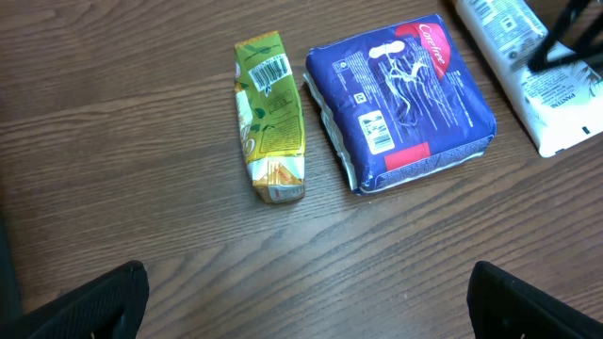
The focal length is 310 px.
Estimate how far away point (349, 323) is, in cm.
24.8
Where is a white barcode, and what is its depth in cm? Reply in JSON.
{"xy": [373, 125], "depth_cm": 23.6}
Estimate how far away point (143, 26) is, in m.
0.318
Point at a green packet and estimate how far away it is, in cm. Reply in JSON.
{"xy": [268, 104], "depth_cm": 24.0}
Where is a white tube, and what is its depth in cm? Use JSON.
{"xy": [556, 97], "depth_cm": 28.3}
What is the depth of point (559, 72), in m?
0.283
